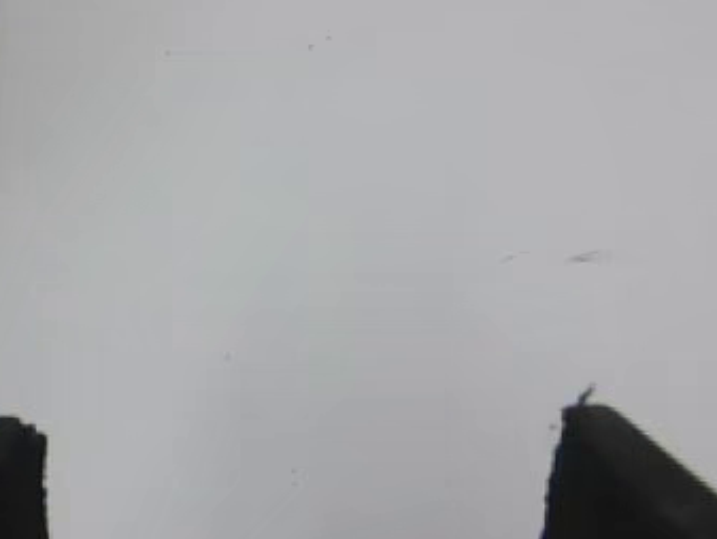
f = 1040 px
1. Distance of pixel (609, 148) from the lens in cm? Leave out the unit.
43.5
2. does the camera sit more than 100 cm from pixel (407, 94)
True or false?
False
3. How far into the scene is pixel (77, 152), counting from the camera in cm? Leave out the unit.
40.5
